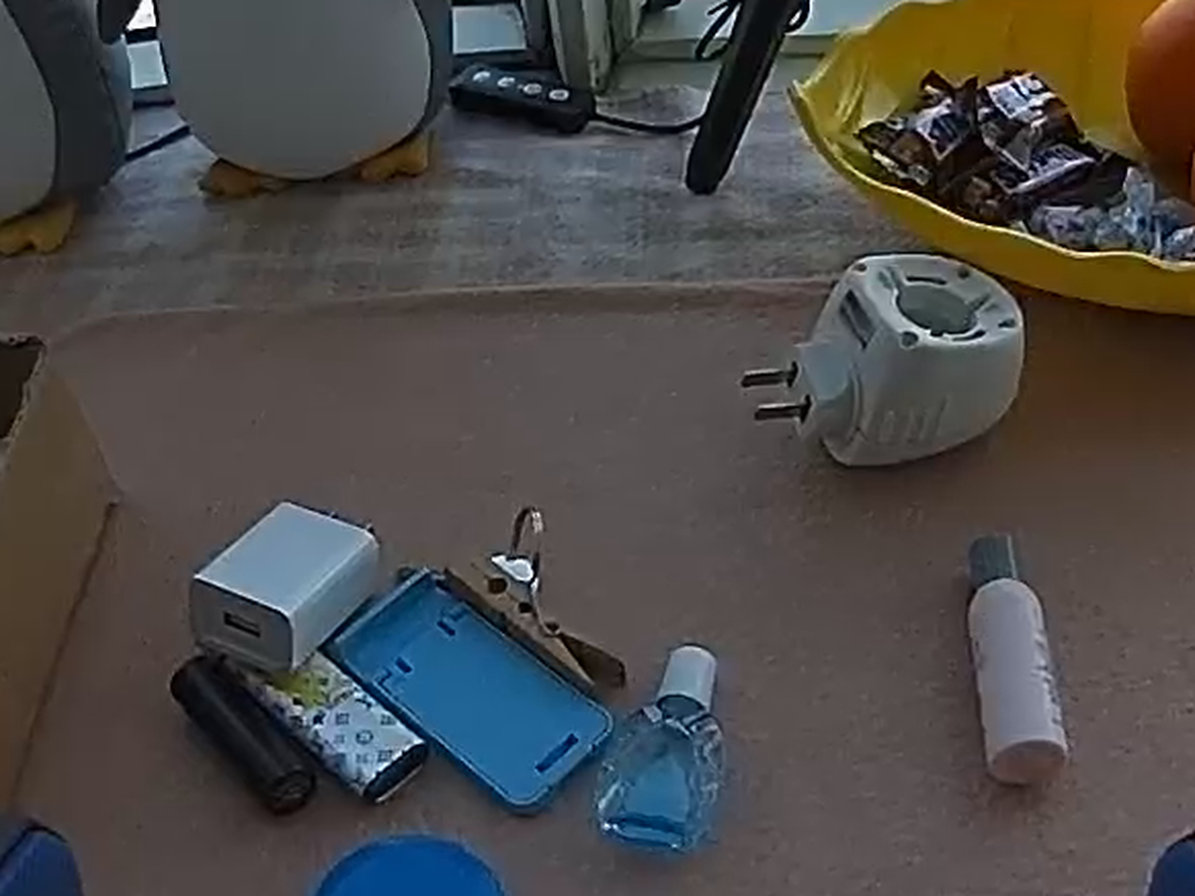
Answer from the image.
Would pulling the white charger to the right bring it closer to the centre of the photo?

Yes

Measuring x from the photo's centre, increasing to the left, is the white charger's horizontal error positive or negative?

Positive

